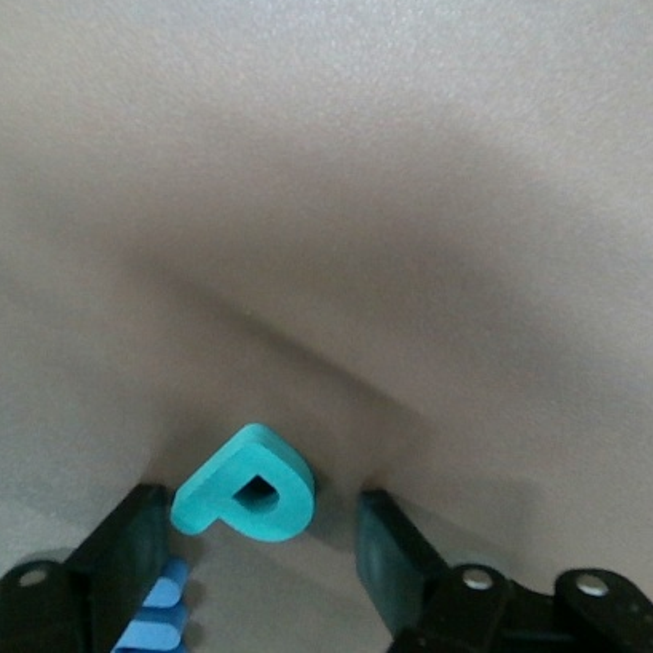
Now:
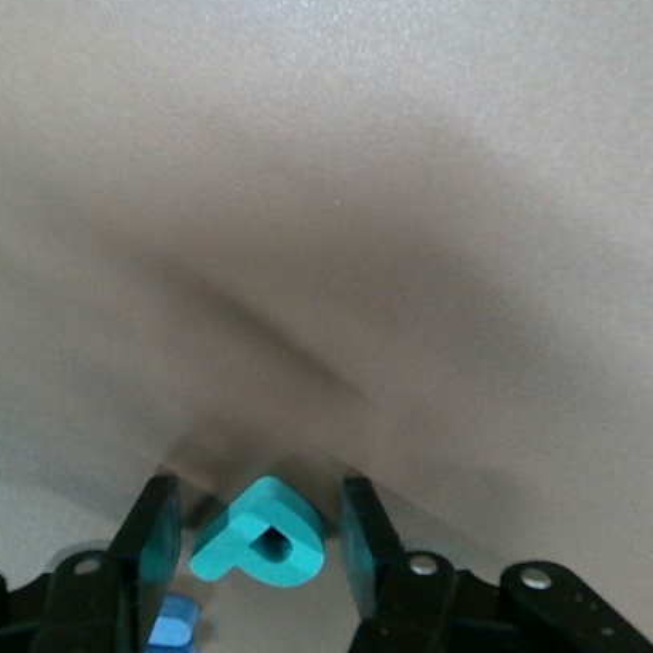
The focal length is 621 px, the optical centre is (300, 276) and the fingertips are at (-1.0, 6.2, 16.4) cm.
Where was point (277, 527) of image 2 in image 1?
[263, 476]
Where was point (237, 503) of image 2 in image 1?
[221, 451]
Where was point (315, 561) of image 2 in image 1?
[304, 513]
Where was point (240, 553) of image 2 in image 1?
[223, 504]
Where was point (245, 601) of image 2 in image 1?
[231, 557]
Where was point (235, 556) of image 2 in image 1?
[218, 507]
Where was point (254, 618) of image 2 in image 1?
[243, 576]
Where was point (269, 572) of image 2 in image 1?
[255, 525]
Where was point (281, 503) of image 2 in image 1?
[268, 450]
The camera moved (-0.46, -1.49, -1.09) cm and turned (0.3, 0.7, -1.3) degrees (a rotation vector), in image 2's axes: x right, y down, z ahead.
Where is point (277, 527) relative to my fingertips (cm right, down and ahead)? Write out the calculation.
In image 1: (263, 476)
Lens distortion: small
With the camera's turn undone = (263, 476) rotated by (-0.3, -0.7, 1.3) degrees = (251, 479)
Disparity in y = 479 − 527 = -48 px
Pixels from centre = 479 − 276 = 203 px
Depth = (focal length × move down − pixels from centre × move ahead) ÷ disparity = (621 × (-1.49) − 203 × (-1.09)) ÷ (-48) = (-925.29 − (-221.27)) ÷ (-48) = -704.02 ÷ (-48) = 14.7 cm
Right of the camera = (x − centre x) × depth ÷ focal length = (277 − 300) × 14.7 ÷ 621 = -0.5 cm
Down from the camera = (y − centre y) × depth ÷ focal length = (527 − 276) × 14.7 ÷ 621 = 5.9 cm
Offset = (right, down, depth) − fingertips = (-0.5, 5.9, 14.7) − (-1.0, 6.2, 16.4) = (0.5, -0.3, -1.7) cm
Between the fingers? yes
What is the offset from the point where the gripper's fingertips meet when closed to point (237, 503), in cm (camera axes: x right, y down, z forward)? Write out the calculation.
In image 1: (221, 451)
Lens distortion: small
With the camera's turn undone = (221, 451) rotated by (-0.3, -0.7, 1.3) degrees = (209, 453)
Disparity in y = 453 − 503 = -50 px
Pixels from centre = 453 − 276 = 177 px
Depth = (focal length × move down − pixels from centre × move ahead) ÷ disparity = (621 × (-1.49) − 177 × (-1.09)) ÷ (-50) = (-925.29 − (-192.93)) ÷ (-50) = -732.36 ÷ (-50) = 14.6 cm
Right of the camera = (x − centre x) × depth ÷ focal length = (237 − 300) × 14.6 ÷ 621 = -1.5 cm
Down from the camera = (y − centre y) × depth ÷ focal length = (503 − 276) × 14.6 ÷ 621 = 5.3 cm
Offset = (right, down, depth) − fingertips = (-1.5, 5.3, 14.6) − (-1.0, 6.2, 16.4) = (-0.5, -0.9, -1.8) cm
Between the fingers? maybe
